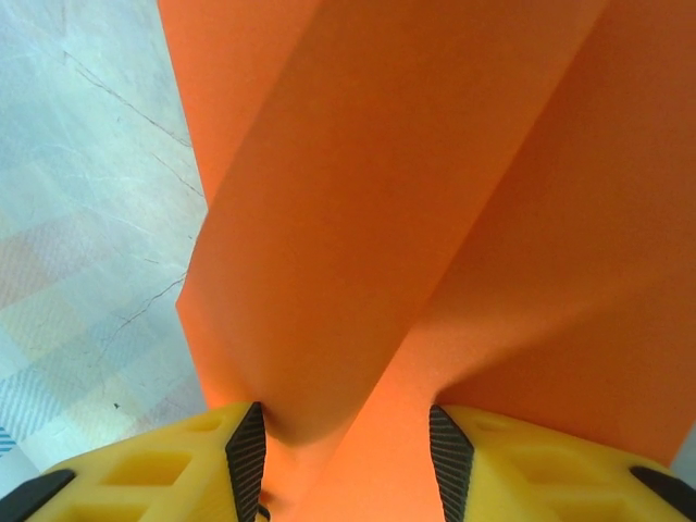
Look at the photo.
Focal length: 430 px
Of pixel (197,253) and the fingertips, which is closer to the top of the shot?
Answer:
Pixel (197,253).
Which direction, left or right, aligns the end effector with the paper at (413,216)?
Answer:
Right.
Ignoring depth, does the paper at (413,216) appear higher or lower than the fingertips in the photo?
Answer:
Higher.
